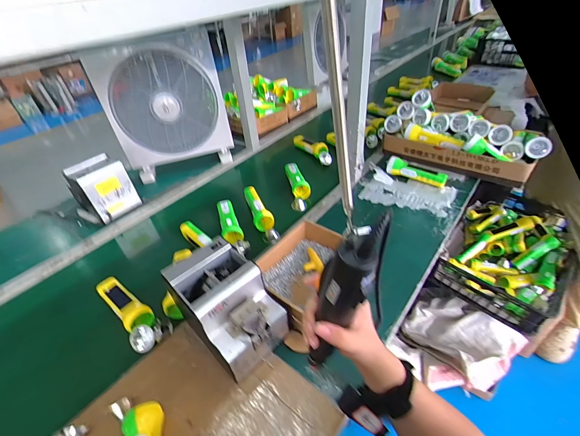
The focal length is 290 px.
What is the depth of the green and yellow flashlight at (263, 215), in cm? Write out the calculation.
Endpoints: (249, 185), (272, 243)
Physical size ≈ 17.5 cm
Apparent size = sqrt((272 - 249)^2 + (243 - 185)^2) = 62 px
Distance = focal length * physical size / apparent size = 290 * 17.5 / 62 = 81.9 cm
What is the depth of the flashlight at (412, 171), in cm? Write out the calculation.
Endpoints: (386, 162), (446, 184)
Physical size ≈ 19.1 cm
Apparent size = sqrt((446 - 386)^2 + (184 - 162)^2) = 64 px
Distance = focal length * physical size / apparent size = 290 * 19.1 / 64 = 86.5 cm
